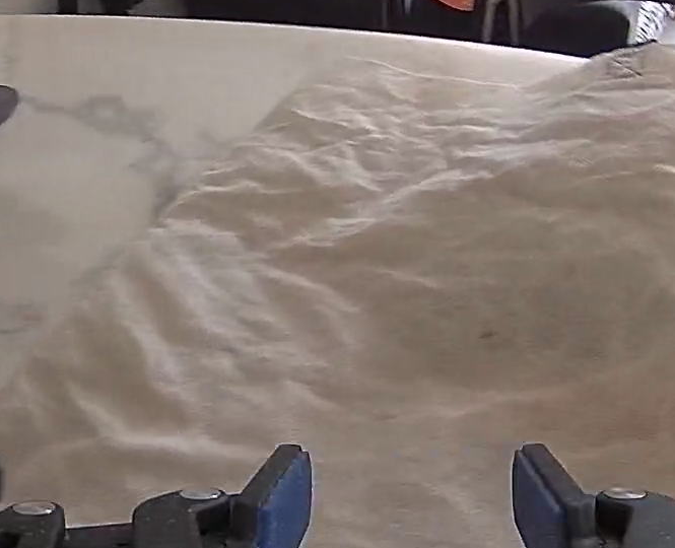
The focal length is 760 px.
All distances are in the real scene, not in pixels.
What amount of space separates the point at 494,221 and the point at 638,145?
0.063 metres

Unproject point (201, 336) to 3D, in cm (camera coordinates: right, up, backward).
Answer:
(-4.4, -2.0, -24.5)

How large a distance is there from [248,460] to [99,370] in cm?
6.2

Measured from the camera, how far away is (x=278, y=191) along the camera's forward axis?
29.9 cm

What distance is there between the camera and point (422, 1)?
3.635ft

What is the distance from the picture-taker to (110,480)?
0.206 meters

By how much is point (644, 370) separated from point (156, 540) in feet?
0.513

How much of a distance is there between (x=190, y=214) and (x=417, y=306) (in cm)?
10.2

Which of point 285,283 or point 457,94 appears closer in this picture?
point 285,283

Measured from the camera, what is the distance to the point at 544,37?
106.1cm

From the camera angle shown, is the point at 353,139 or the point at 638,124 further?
the point at 353,139

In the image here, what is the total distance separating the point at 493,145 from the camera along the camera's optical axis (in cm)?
30.0

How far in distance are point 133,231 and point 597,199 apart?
0.614 ft

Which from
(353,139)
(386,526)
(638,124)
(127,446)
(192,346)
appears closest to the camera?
(386,526)

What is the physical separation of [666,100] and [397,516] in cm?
18.6

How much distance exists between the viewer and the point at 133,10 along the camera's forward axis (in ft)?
3.916

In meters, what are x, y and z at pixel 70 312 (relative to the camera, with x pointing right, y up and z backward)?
(-0.102, -0.014, -0.277)

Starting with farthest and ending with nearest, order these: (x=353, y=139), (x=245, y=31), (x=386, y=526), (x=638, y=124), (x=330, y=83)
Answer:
(x=245, y=31) → (x=330, y=83) → (x=353, y=139) → (x=638, y=124) → (x=386, y=526)

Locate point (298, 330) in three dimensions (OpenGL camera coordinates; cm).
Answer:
(-1.2, -1.8, -24.4)

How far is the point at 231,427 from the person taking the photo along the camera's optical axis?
0.217m

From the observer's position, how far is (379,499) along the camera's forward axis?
0.193 meters

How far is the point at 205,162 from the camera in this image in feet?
1.164
